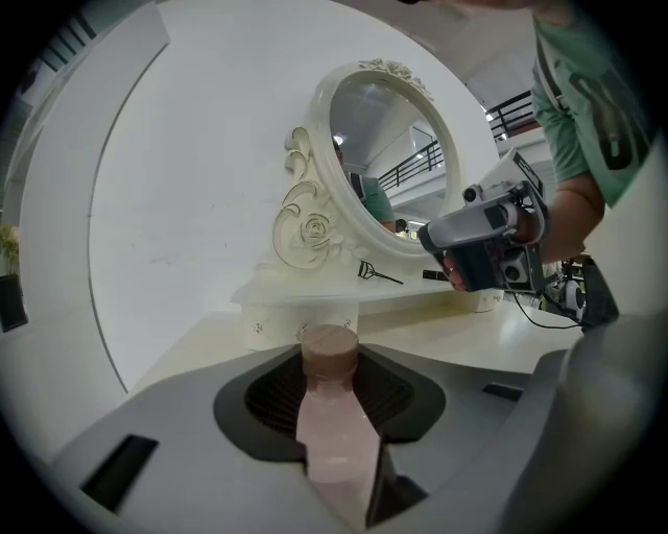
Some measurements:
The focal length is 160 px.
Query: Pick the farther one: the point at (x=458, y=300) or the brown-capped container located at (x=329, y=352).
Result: Of the point at (x=458, y=300) and the brown-capped container located at (x=329, y=352), the camera is farther from the point at (x=458, y=300).
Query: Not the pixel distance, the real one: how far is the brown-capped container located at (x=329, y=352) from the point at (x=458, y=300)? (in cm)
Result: Between the brown-capped container located at (x=329, y=352) and the point at (x=458, y=300), the distance is 49.1 cm.
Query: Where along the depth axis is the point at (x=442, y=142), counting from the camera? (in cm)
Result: The point at (x=442, y=142) is at a depth of 42.1 cm.
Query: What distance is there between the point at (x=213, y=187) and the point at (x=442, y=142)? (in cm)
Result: The actual distance between the point at (x=213, y=187) and the point at (x=442, y=142) is close to 73.6 cm.
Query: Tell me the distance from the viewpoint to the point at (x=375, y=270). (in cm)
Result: From the lens, the point at (x=375, y=270) is about 35.4 cm away.
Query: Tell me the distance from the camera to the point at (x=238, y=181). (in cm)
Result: The point at (x=238, y=181) has a depth from the camera of 27.8 cm.
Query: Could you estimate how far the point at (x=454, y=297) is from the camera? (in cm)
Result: The camera sees the point at (x=454, y=297) at a depth of 40.5 cm.
